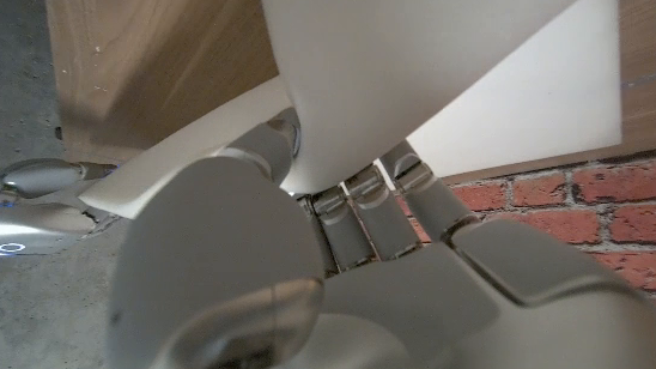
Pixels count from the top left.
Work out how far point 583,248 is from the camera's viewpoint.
about 19 in

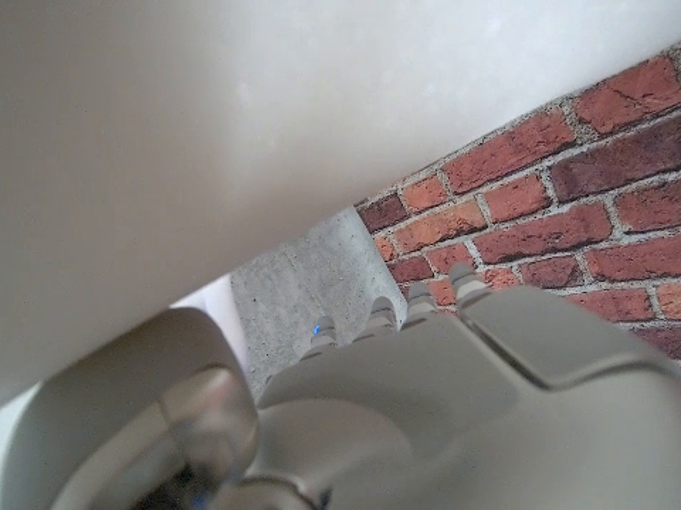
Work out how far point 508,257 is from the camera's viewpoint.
about 23 in

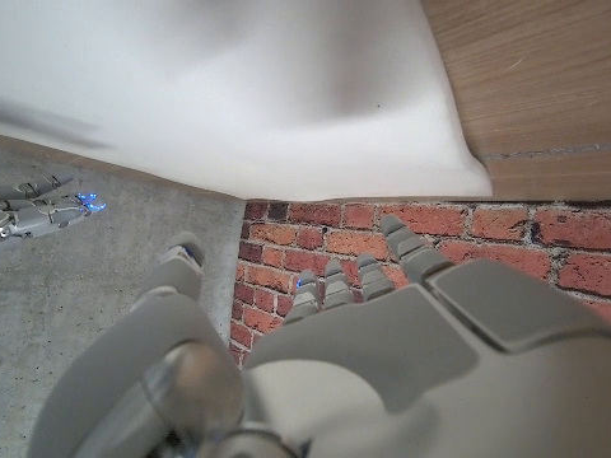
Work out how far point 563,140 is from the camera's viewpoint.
about 12 in

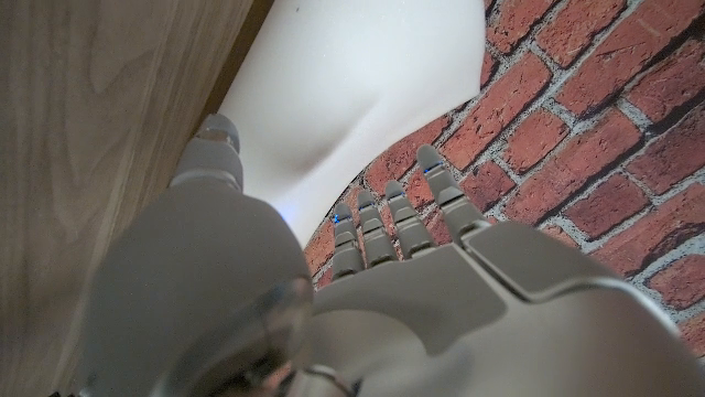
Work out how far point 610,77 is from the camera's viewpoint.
about 13 in

